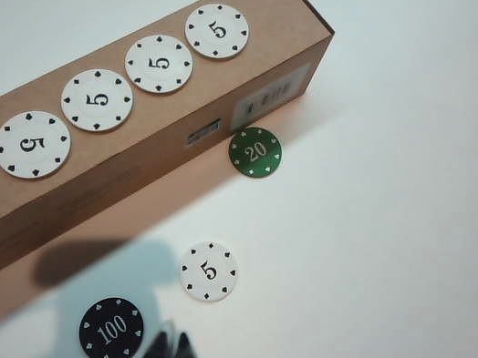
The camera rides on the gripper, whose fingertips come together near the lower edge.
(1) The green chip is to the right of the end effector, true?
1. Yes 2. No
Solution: 1
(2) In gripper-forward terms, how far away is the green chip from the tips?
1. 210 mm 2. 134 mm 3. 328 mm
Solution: 1
